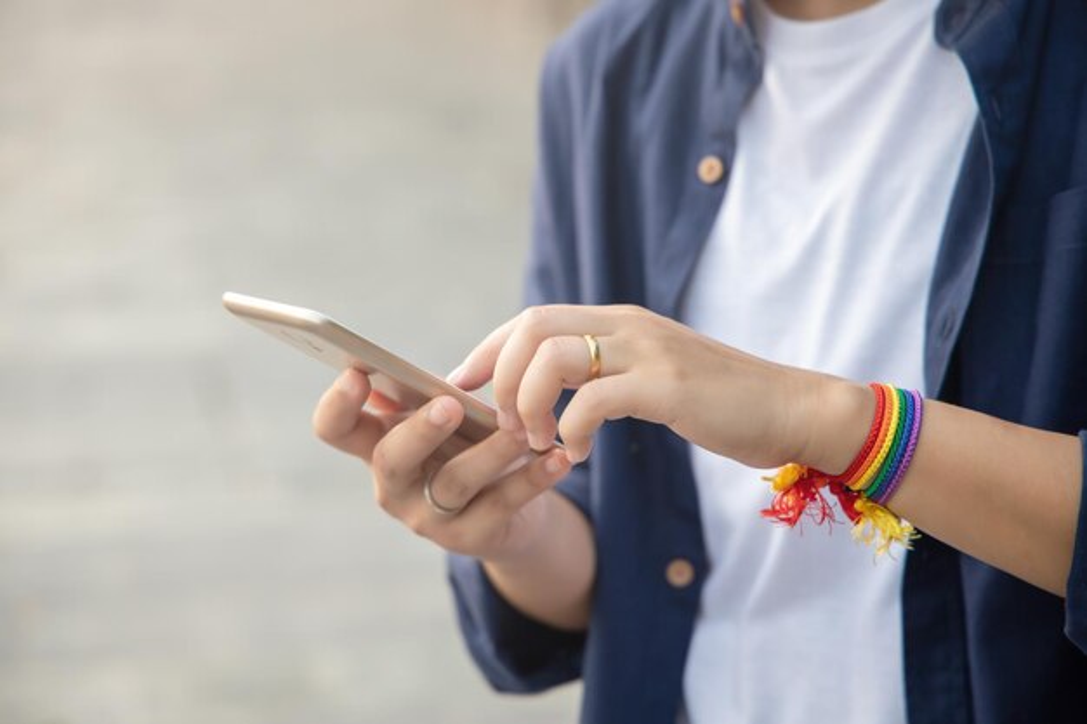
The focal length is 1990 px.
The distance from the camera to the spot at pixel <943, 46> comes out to 86 centimeters.
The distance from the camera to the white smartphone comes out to 74 centimeters.
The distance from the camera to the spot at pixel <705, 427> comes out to 73 centimeters.
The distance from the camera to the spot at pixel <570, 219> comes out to 99 centimeters.
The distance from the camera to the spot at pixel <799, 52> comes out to 91 centimeters.
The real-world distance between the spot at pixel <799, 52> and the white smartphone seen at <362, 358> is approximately 29 centimeters.
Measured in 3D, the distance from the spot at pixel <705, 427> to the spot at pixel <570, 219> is 29 centimeters.
